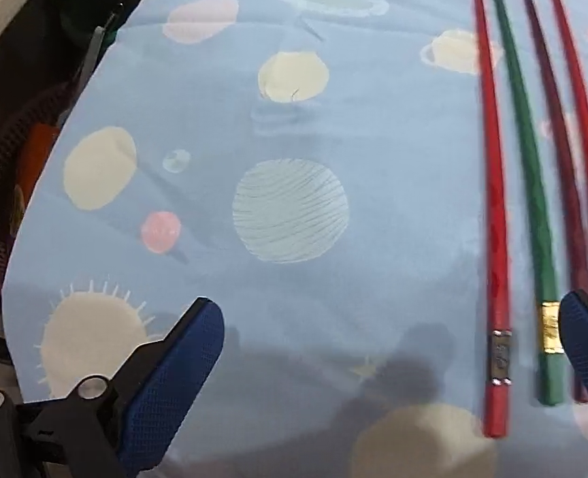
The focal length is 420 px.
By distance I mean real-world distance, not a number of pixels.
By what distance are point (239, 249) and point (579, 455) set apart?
0.511 feet

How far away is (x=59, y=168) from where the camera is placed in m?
0.20

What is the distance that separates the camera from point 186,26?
224 millimetres

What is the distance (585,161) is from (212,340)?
16.9 cm

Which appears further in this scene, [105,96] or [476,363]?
[105,96]

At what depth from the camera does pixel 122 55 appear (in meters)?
0.23

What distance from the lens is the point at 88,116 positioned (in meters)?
0.21

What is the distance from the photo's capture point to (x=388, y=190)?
16.6cm

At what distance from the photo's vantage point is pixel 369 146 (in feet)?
0.57

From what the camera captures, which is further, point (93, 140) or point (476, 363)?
point (93, 140)

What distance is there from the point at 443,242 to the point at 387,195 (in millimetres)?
30

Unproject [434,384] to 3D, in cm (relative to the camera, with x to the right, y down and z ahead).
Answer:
(4.7, 5.3, 13.7)

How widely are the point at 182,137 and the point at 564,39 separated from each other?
21.2 centimetres

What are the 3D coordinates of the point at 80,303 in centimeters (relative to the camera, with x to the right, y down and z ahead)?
(-9.8, 3.2, 17.2)

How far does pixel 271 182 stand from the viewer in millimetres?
176

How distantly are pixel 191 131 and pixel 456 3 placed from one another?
0.16 m

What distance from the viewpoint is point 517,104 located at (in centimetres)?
16.8

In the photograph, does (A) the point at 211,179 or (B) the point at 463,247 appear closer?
(B) the point at 463,247

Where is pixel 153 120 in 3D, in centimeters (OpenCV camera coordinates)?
(-7.4, -5.7, 20.0)

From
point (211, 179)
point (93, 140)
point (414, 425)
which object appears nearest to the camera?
point (414, 425)

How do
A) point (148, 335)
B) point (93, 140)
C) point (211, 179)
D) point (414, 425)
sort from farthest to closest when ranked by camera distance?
point (93, 140) → point (211, 179) → point (148, 335) → point (414, 425)

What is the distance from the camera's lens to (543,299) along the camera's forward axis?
136mm

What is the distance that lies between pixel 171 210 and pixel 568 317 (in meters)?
0.16
